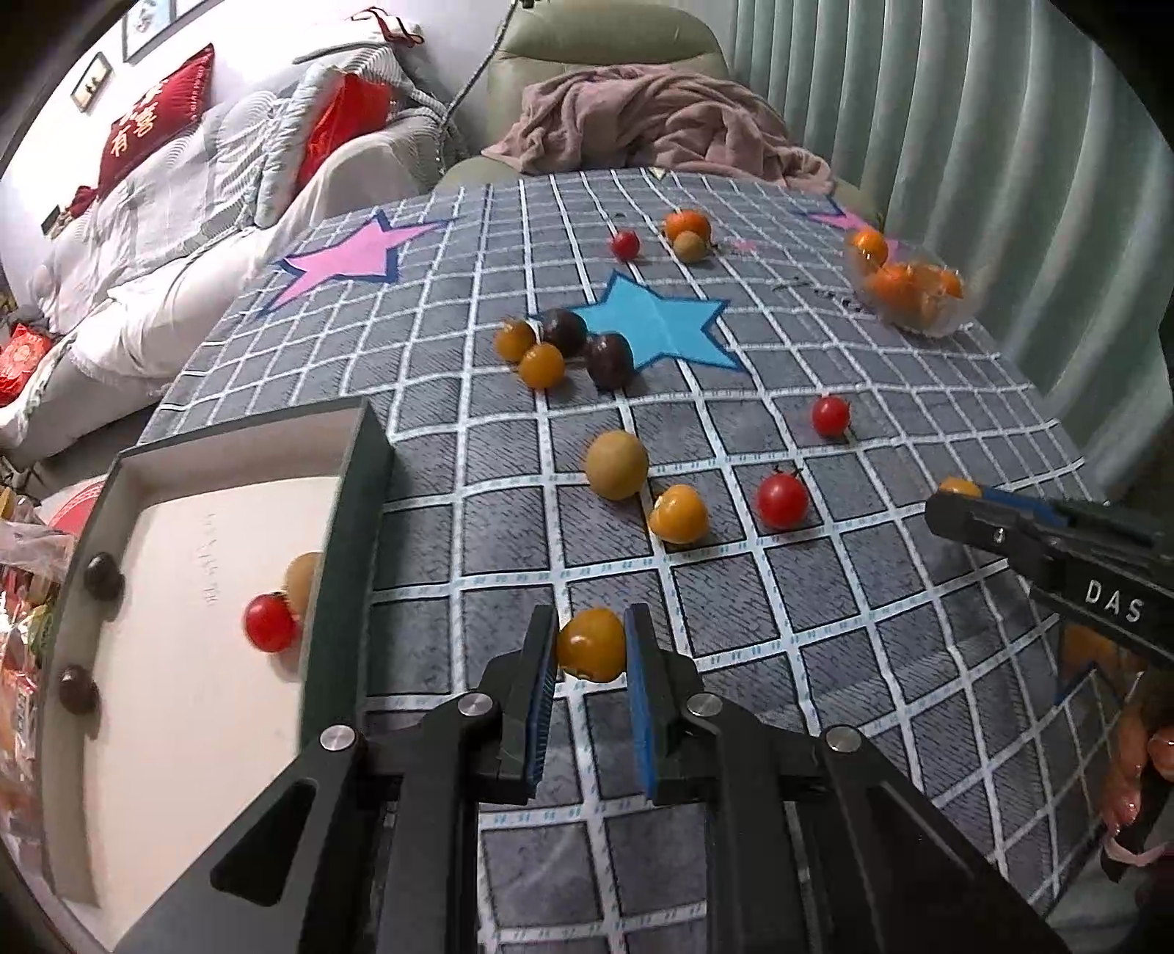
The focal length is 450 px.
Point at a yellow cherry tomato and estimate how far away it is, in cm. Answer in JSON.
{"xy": [591, 644], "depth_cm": 11.1}
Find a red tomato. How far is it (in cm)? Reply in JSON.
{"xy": [270, 622], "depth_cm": 13.0}
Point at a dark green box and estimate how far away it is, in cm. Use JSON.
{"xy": [353, 500], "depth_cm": 15.5}
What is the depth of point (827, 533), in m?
0.17
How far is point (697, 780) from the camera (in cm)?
6.5
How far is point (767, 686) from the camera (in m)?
0.14
